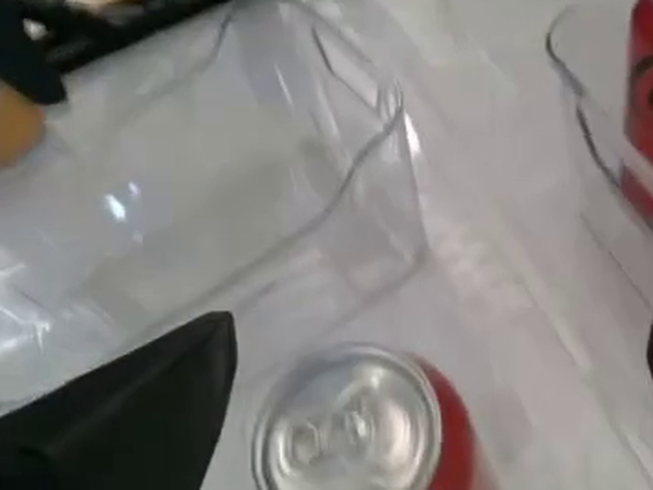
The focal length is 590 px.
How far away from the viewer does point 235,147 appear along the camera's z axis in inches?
17.93

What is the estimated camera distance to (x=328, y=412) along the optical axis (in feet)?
0.544

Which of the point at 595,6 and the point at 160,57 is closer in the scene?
the point at 595,6

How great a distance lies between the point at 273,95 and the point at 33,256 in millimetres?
214

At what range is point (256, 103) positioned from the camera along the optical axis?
48.0cm

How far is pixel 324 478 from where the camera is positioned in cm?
15.6

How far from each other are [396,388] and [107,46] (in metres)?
0.547

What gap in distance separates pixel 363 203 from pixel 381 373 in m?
0.221

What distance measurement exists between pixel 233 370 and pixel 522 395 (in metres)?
0.203

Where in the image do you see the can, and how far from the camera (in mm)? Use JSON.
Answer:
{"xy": [352, 454], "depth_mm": 157}

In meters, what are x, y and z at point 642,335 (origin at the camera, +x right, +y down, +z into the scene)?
(0.150, 0.043, 0.266)

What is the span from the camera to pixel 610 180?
0.322 meters

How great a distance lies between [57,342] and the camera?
39.6cm

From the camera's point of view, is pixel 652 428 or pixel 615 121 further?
pixel 615 121

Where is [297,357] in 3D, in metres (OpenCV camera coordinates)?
(-0.015, 0.061, 0.327)

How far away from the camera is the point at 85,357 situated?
0.381m

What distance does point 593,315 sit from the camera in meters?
0.280
